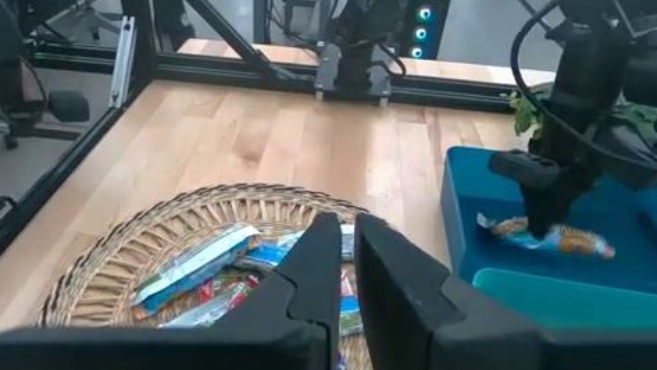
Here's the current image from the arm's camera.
Q: quick q: the spot at pixel <450, 127> under 60 centimetres from the cam? Answer yes or no.
A: no
Q: quick q: the spot at pixel <199, 266> under 71 centimetres from the cam? Answer yes or no.
A: yes
Q: quick q: the spot at pixel <149, 315> under 90 centimetres from the cam? Answer yes or no.
A: yes
